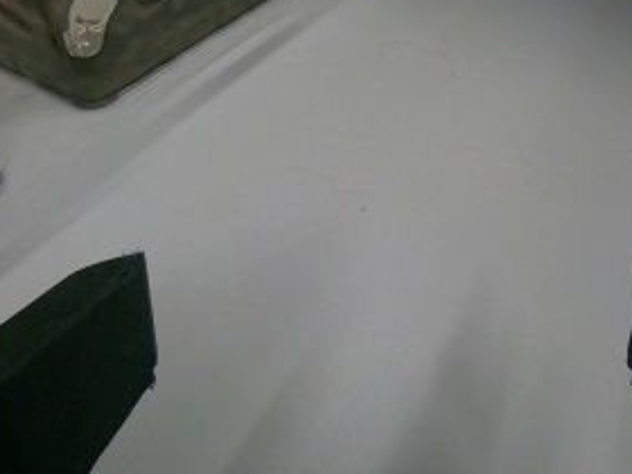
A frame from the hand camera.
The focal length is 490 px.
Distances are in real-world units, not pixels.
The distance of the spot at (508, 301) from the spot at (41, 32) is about 7.6 in.
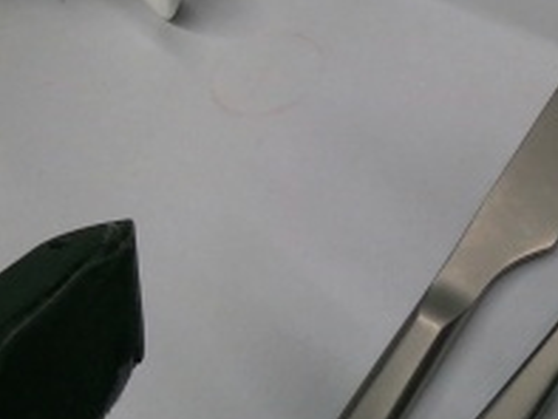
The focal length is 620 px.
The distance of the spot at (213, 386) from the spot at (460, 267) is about 2.5 in.
